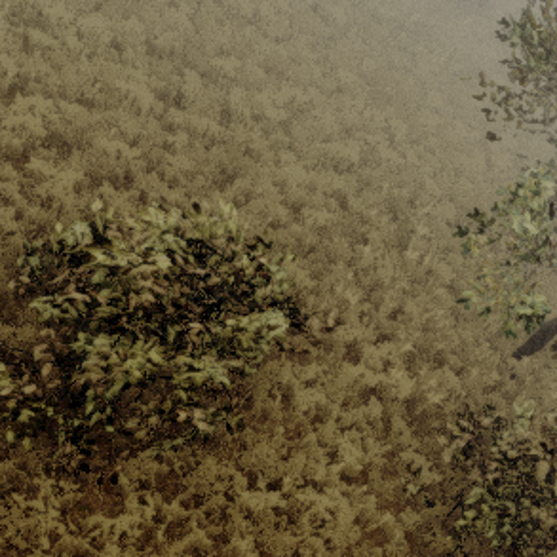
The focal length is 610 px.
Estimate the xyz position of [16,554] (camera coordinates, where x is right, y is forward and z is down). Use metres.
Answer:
(-2.44, 6.21, 2.67)

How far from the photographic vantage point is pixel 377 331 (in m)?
10.5

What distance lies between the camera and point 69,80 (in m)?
11.4

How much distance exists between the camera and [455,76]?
21.2 m

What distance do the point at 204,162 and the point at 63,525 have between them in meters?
6.98

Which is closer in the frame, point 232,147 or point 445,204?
point 232,147

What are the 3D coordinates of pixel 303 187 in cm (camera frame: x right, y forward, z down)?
(59, 1261, -177)

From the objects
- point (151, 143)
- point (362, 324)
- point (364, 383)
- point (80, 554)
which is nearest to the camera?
point (80, 554)

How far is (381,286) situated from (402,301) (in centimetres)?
50

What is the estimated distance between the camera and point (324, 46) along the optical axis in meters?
17.8

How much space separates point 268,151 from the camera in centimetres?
1273

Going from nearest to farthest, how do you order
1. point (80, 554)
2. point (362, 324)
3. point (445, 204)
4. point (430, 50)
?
1. point (80, 554)
2. point (362, 324)
3. point (445, 204)
4. point (430, 50)

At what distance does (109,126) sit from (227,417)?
6685 mm

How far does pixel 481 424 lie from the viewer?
8.40 meters

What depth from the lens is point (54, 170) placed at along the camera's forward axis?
9646mm

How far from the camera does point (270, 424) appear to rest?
28.5 feet

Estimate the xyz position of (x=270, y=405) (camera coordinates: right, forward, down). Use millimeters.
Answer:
(-63, 8595, 1814)

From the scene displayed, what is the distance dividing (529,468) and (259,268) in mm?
4180

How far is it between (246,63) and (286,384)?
328 inches

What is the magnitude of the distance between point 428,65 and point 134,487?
665 inches

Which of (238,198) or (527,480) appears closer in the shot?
(527,480)

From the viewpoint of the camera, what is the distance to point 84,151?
1076 centimetres
